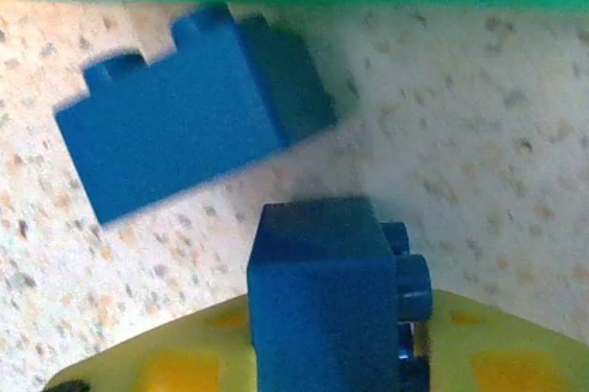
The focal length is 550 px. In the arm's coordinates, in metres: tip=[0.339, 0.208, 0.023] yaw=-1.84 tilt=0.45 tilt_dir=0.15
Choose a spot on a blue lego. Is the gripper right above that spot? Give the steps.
Blue lego: pixel (162, 126)
Going straight down, the gripper lands at: (347, 322)
Gap right in the image ≈ -0.021 m
Gap up in the image ≈ 0.035 m
Image right, in the arm's axes = (cos(yaw), sin(yaw)) = (cos(-1.84), sin(-1.84)) = (-0.266, -0.964)
Image up, in the arm's axes = (-sin(yaw), cos(yaw)) = (0.964, -0.266)
Move = gap right · image right + gap up · image up = -0.021 · (-0.266, -0.964) + 0.035 · (0.964, -0.266) = (0.039, 0.011) m
New position = tip + move = (0.339, 0.208) + (0.039, 0.011) = (0.378, 0.219) m
Length of the move = √(0.039² + 0.011²) = 0.041 m
Lined up (within 0.02 m)? 0.041 ≥ 0.02, so no
